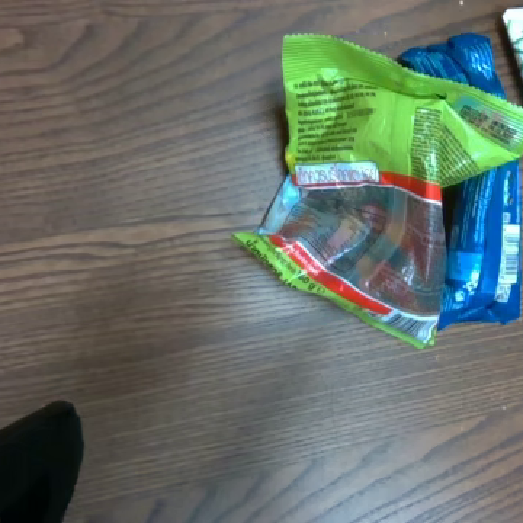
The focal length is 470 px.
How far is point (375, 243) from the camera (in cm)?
27.6
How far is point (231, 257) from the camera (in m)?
0.288
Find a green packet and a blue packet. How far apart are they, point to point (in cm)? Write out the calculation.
Green packet: pixel (400, 131), depth ≈ 24.6 cm
Blue packet: pixel (481, 297), depth ≈ 28.7 cm
Offset across the image ≈ 10.6 cm
Depth offset = 28.7 - 24.6 = 4.1 cm
Distance = √(offset across the image² + depth offset²) = √(10.6² + 4.1²) = 11.4 cm
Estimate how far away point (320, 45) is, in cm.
23.9
